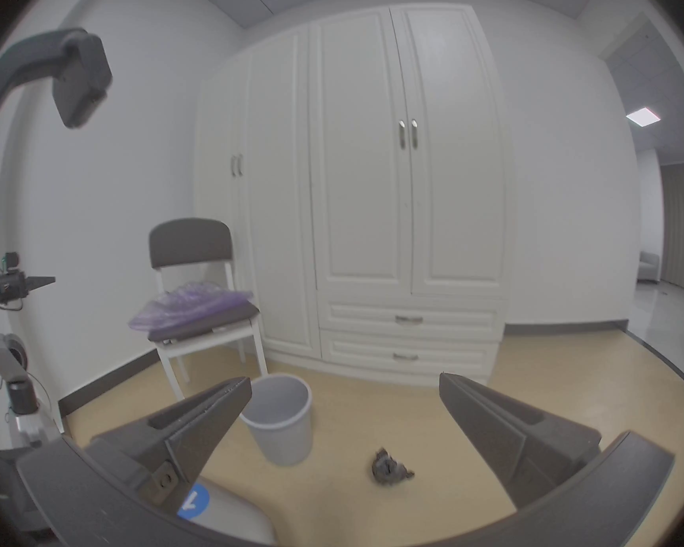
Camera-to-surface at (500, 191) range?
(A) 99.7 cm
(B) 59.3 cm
B

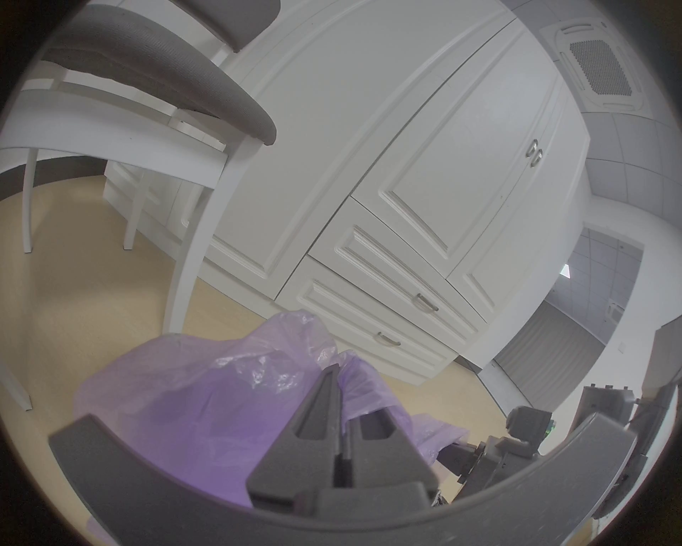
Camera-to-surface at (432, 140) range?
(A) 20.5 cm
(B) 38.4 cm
B

